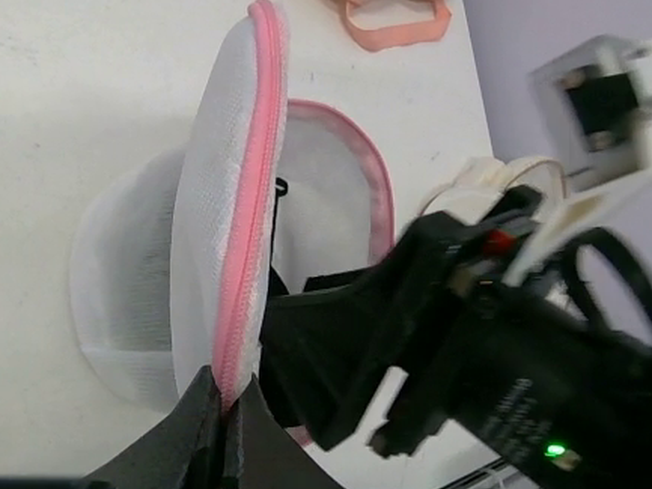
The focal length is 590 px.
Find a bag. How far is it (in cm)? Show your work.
Pixel: (134, 300)
Opposite edges: (110, 386), (334, 110)
Span in the image = √((334 − 110)² + (386 − 110)²) = 355 px
Physical span ≈ 21.6 cm
Distance = focal length × physical span ÷ span in the image = 590 × 21.6 ÷ 355 = 35.9 cm
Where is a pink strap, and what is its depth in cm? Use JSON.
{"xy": [402, 35], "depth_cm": 62.2}
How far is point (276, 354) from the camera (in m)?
0.250
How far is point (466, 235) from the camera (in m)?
0.184
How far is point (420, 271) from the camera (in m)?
0.181
